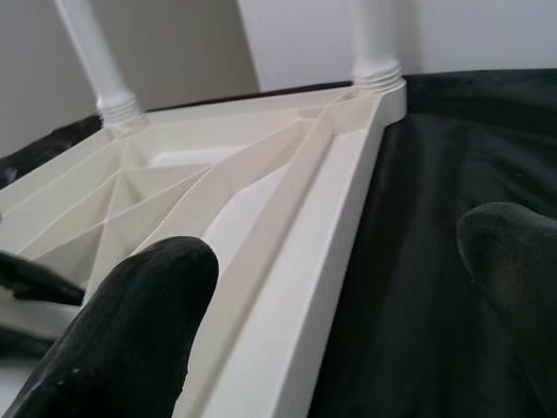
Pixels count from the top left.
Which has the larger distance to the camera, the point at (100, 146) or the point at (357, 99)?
The point at (100, 146)
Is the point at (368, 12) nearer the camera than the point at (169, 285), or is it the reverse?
The point at (169, 285)
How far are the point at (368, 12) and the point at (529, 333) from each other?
44.0 centimetres
